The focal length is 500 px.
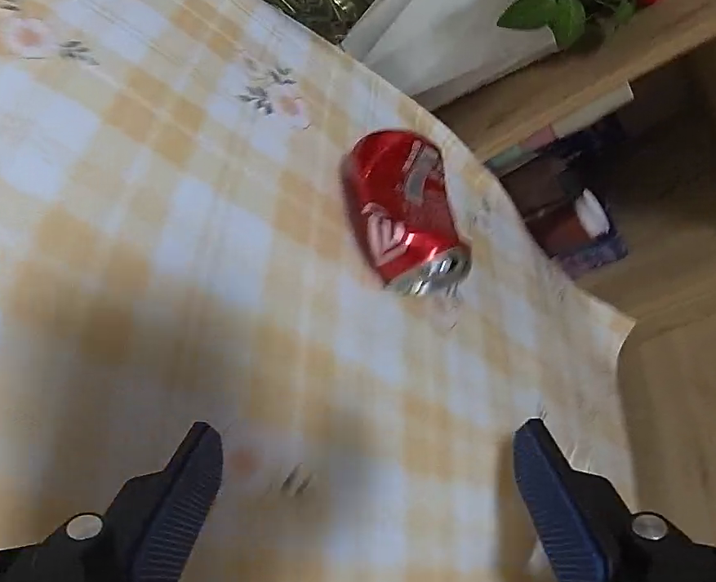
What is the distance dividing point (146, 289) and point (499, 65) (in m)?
0.402

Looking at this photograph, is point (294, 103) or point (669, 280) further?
point (669, 280)

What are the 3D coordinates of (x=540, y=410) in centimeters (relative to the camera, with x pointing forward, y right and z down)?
(43.2, 16.7, 10.9)

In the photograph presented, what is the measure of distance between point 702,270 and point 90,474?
0.817 meters

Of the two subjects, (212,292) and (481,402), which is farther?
(481,402)

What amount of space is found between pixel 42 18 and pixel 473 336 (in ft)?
1.181

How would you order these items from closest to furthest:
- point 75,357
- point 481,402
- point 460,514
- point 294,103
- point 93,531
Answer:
1. point 93,531
2. point 75,357
3. point 460,514
4. point 294,103
5. point 481,402

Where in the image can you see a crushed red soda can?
(406, 214)

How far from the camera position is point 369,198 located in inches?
11.49

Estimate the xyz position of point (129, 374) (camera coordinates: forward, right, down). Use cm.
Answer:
(16.9, -8.4, 3.0)

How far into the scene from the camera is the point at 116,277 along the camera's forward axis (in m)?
0.180

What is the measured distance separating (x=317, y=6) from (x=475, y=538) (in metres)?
0.527

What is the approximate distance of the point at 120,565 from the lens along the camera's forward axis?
0.066 meters

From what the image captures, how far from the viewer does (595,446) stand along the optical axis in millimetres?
530

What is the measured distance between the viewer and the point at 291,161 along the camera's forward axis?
0.294 meters

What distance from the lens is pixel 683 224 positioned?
0.703 meters

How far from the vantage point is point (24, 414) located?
133 millimetres

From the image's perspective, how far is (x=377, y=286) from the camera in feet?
1.018
